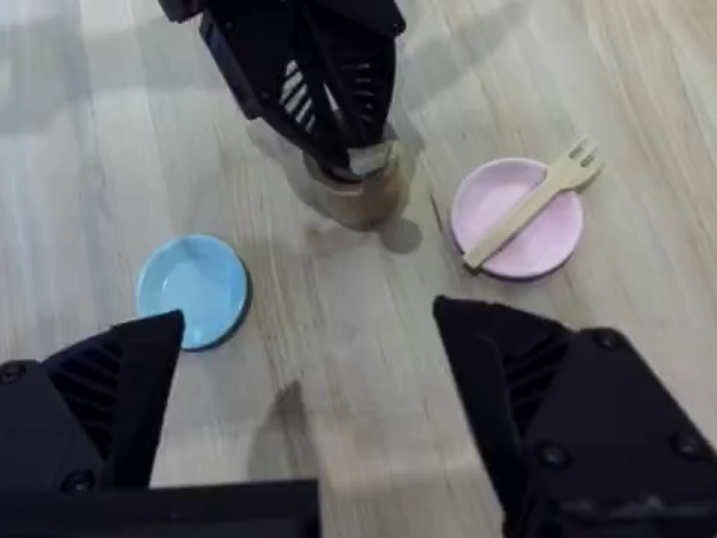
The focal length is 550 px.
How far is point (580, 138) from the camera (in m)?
0.363
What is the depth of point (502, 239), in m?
0.338
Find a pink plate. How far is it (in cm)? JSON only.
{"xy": [496, 186], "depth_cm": 35.9}
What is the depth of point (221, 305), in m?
0.371
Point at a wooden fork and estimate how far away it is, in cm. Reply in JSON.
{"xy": [575, 169], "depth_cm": 33.9}
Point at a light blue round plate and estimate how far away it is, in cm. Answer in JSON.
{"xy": [194, 278], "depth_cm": 38.1}
